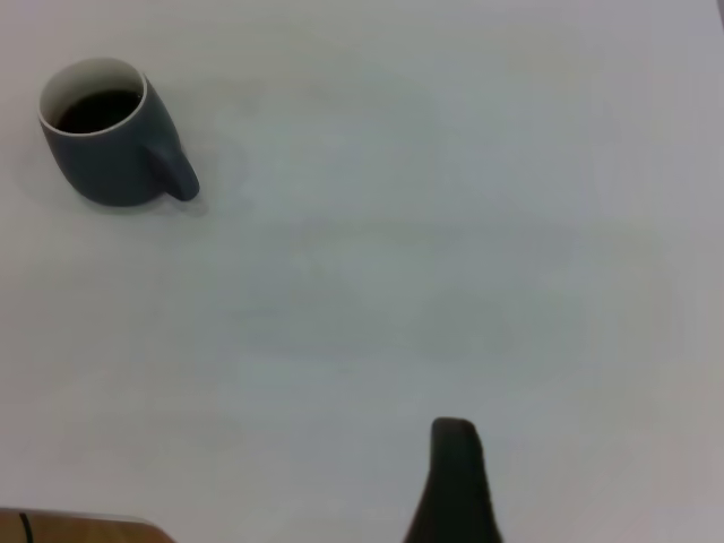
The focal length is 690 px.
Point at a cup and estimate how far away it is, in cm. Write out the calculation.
Pixel: (129, 161)
Edges: (80, 62), (140, 202)
Size in pixels = sqrt((140 - 80)^2 + (202 - 62)^2) = 152 px
Physical size: about 12.5 cm
Distance from the camera = focal length * physical size / size in pixels = 690 * 12.5 / 152 = 56.7 cm
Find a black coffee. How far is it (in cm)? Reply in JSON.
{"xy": [106, 108], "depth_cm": 59.0}
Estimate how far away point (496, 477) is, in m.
0.524
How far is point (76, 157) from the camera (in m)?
0.546
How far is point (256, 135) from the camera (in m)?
0.679
